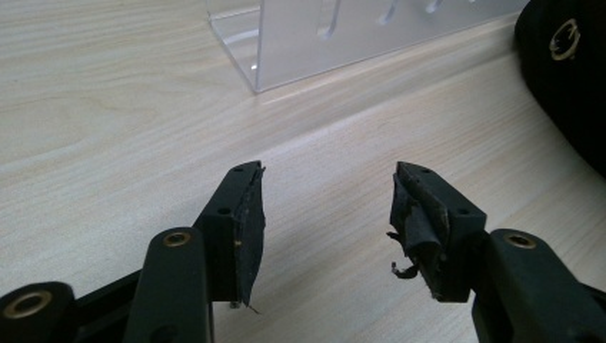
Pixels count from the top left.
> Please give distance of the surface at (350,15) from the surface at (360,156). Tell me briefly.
~72mm
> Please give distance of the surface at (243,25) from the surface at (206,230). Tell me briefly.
~165mm
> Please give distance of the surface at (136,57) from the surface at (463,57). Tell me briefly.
~216mm
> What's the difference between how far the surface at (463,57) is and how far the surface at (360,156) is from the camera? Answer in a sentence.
It's 59mm deeper.
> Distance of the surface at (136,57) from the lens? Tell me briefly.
172mm.
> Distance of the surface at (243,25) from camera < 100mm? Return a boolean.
False
